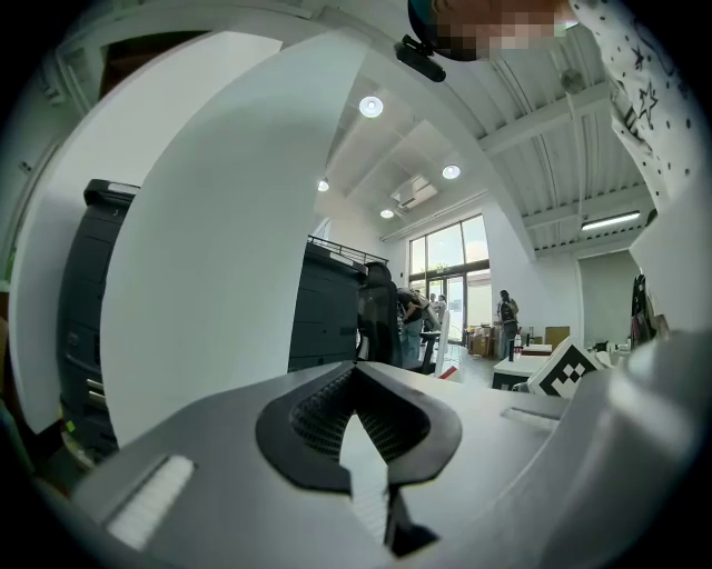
So how far away from us is pixel 378,237 in this picture? Answer in a sentence.
Looking through the camera, pixel 378,237 is about 7.04 m away.

What is the depth value of pixel 220,373? Answer in a sentence.
The photo places pixel 220,373 at a depth of 0.12 m.

So how far away from us is pixel 434,227 in this picture? Answer in a sentence.
Along the camera's viewing axis, pixel 434,227 is 5.62 m out.

What distance separates pixel 282,269 from the camera? Answer in a sentence.
Pixel 282,269 lies at roughly 0.16 m from the camera.

Give the 3D distance separating pixel 378,237 and pixel 448,183. Answer in a sentence.
Measured point to point, pixel 378,237 and pixel 448,183 are 3.42 m apart.

Can you tell how far pixel 344,232 is from the camera? Answer in a sentence.
The camera sees pixel 344,232 at a depth of 6.15 m.

Say whether pixel 393,330 is located less than 0.51 m from the camera that shot this.
no

Is the separation between pixel 448,183 and the camera under 11 m?
yes

